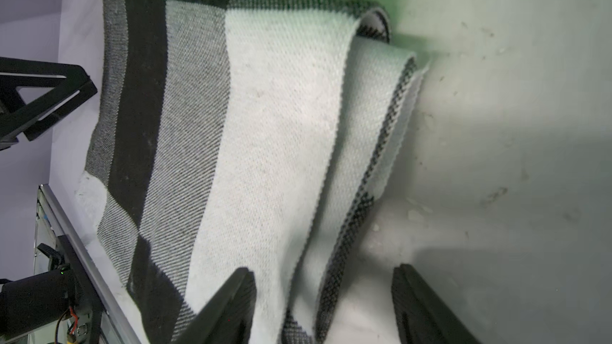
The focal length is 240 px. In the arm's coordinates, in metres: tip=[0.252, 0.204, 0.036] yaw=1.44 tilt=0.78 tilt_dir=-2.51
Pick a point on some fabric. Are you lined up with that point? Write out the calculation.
Fabric: pixel (259, 91)
Spot straight below the gripper: (332, 274)
Error right in the picture ≈ -0.034 m
Error up in the picture ≈ 0.075 m
Picture right, in the arm's axes = (cos(yaw), sin(yaw)) = (cos(1.44), sin(1.44)) = (0.130, 0.991)
Picture up, in the arm's axes = (-sin(yaw), cos(yaw)) = (-0.991, 0.130)
Move = error right × picture right + error up × picture up = -0.034 × (0.130, 0.991) + 0.075 × (-0.991, 0.130) = (-0.079, -0.024) m
New position = tip + move = (0.252, 0.204) + (-0.079, -0.024) = (0.173, 0.180) m
Length of the move = √((-0.079)² + (-0.024)²) = 0.083 m
Lined up (within 0.02 m)? 0.083 ≥ 0.02, so no
